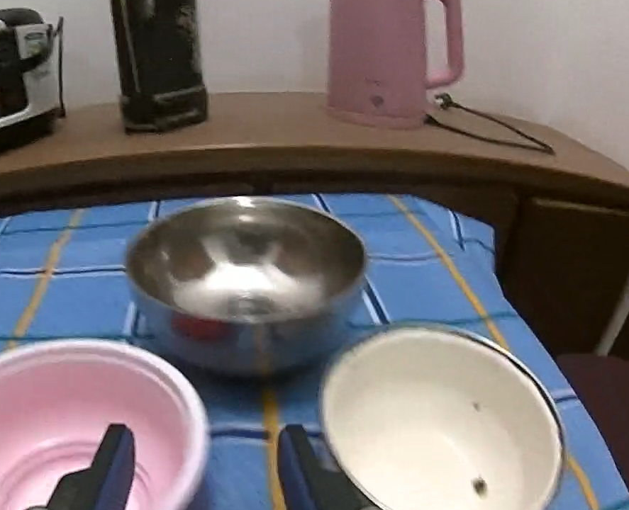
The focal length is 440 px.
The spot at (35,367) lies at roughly 15 cm from the camera.
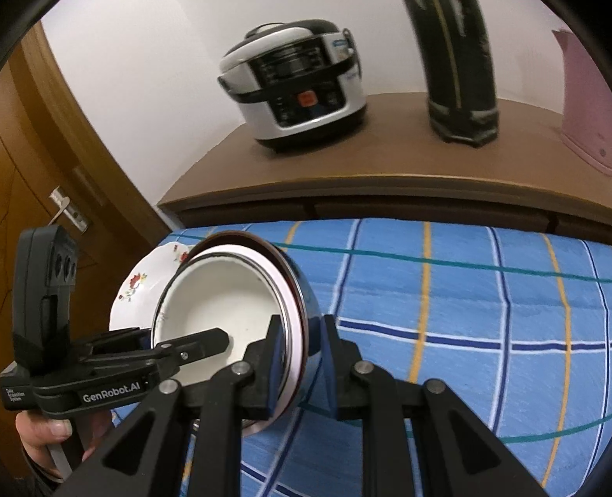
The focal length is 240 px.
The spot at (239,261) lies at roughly 13 cm from the camera.
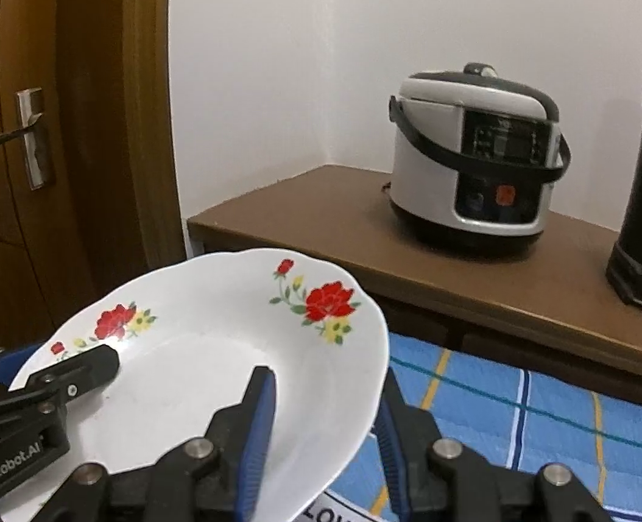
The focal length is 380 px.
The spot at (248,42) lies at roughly 49 cm from the camera.
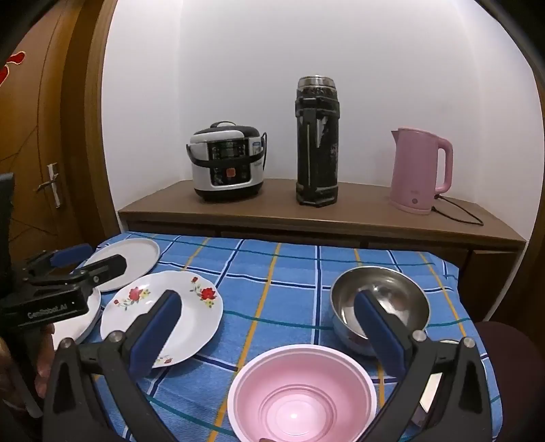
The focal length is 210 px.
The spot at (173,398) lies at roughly 15 cm from the camera.
